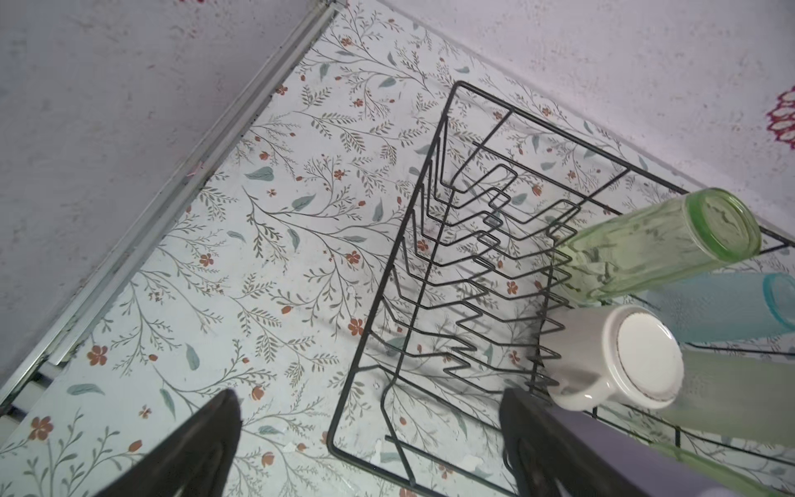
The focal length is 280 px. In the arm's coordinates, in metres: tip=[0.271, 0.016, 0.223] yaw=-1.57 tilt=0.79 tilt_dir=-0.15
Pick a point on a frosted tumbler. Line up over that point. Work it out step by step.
Frosted tumbler: at (688, 311)
Spot straight below the gripper: (340, 363)
Gap right in the image: about 0.401 m
Gap up in the image: about 0.050 m
Image right, in the arm's axes = (cos(yaw), sin(yaw)) = (cos(-1.57), sin(-1.57)) = (0.001, -1.000)
Image up, in the arm's axes = (-sin(yaw), cos(yaw)) = (1.000, 0.001)
Move = gap right * image right + gap up * image up = 0.401 * (0.001, -1.000) + 0.050 * (1.000, 0.001) = (0.050, -0.401) m
New position = tip + move = (0.271, 0.016) + (0.050, -0.401) = (0.321, -0.385) m
Length of the move = sqrt(0.050^2 + (-0.401)^2) = 0.404 m
Lined up before the move (within 0.02 m)? 0.404 >= 0.02, so no
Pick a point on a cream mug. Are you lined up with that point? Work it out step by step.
Cream mug: at (619, 363)
Spot straight below the gripper: (340, 363)
Gap right in the image: about 0.232 m
Gap up in the image: about 0.003 m
Image right, in the arm's axes = (cos(yaw), sin(yaw)) = (cos(-1.57), sin(-1.57)) = (0.001, -1.000)
Image up, in the arm's axes = (-sin(yaw), cos(yaw)) = (1.000, 0.001)
Move = gap right * image right + gap up * image up = 0.232 * (0.001, -1.000) + 0.003 * (1.000, 0.001) = (0.003, -0.232) m
New position = tip + move = (0.271, 0.016) + (0.003, -0.232) = (0.274, -0.216) m
Length of the move = sqrt(0.003^2 + (-0.232)^2) = 0.232 m
Lined up (within 0.02 m)? 0.232 >= 0.02, so no
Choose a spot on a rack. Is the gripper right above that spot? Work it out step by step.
Rack: at (534, 211)
Spot straight below the gripper: (340, 363)
Gap right in the image: about 0.274 m
Gap up in the image: about 0.188 m
Image right, in the arm's axes = (cos(yaw), sin(yaw)) = (cos(-1.57), sin(-1.57)) = (0.001, -1.000)
Image up, in the arm's axes = (-sin(yaw), cos(yaw)) = (1.000, 0.001)
Move = gap right * image right + gap up * image up = 0.274 * (0.001, -1.000) + 0.188 * (1.000, 0.001) = (0.188, -0.274) m
New position = tip + move = (0.271, 0.016) + (0.188, -0.274) = (0.459, -0.258) m
Length of the move = sqrt(0.188^2 + (-0.274)^2) = 0.332 m
Lined up (within 0.02 m)? 0.332 >= 0.02, so no
